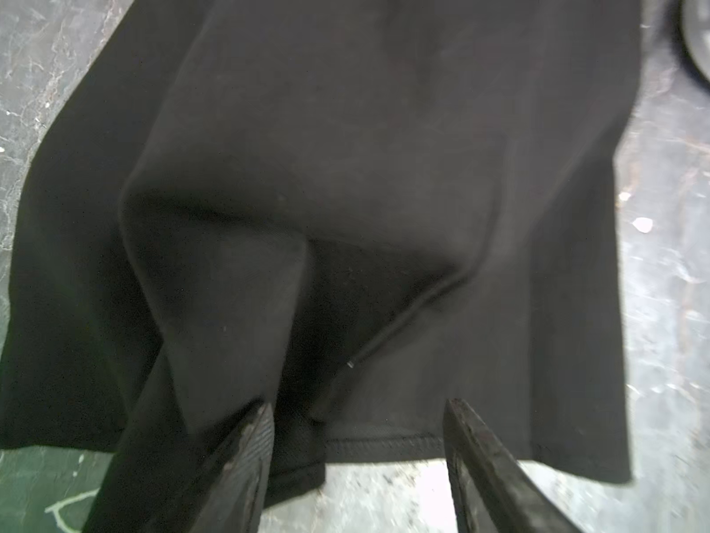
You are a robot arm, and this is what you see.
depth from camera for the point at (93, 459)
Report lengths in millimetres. 159
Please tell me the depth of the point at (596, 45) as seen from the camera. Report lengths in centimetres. 14.6
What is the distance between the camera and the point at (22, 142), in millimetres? 174
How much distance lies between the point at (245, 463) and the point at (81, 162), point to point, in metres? 0.173
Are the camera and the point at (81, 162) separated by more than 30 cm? No
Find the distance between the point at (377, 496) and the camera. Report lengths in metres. 0.153
